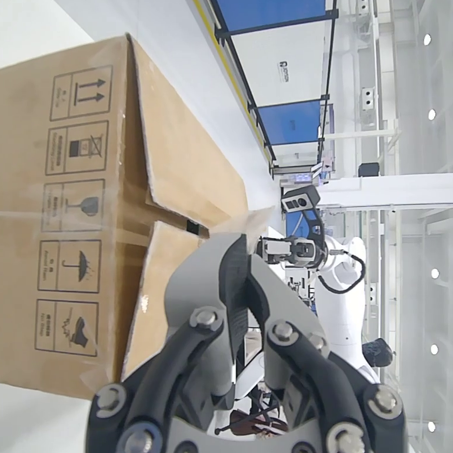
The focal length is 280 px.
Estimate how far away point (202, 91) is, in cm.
245.8
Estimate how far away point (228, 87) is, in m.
3.154
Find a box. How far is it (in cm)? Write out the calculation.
Location: (82, 173)
Edges: (78, 397), (114, 38)
Apparent size = √((114 - 78)² + (397 - 38)²) = 361 px
Physical size ≈ 23.2 cm
Distance from the camera = focal length × physical size / apparent size = 280 × 23.2 / 361 = 18.0 cm
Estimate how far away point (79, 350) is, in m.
0.170
